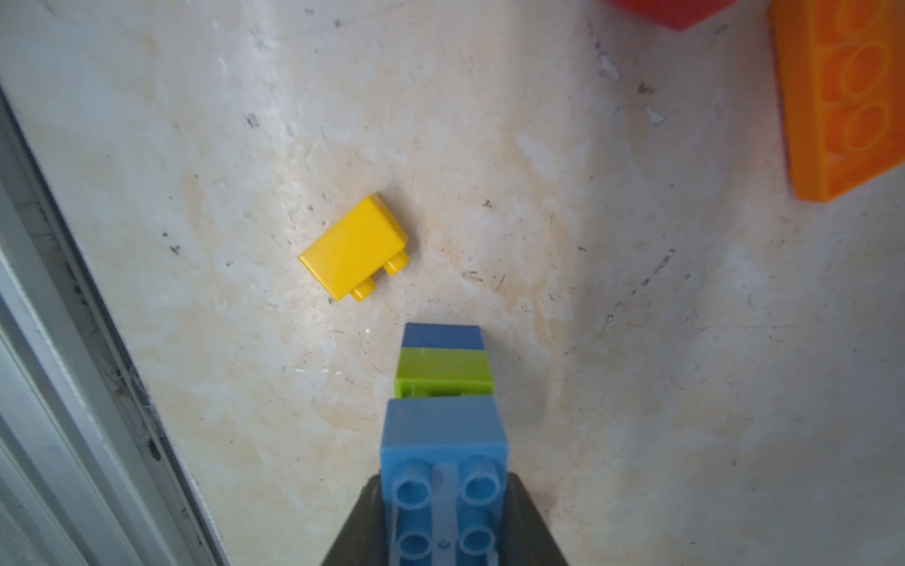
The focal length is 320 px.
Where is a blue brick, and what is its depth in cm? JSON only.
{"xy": [457, 337], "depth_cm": 12.3}
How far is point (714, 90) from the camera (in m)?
0.105
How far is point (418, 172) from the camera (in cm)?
11.2
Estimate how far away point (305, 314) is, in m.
0.130
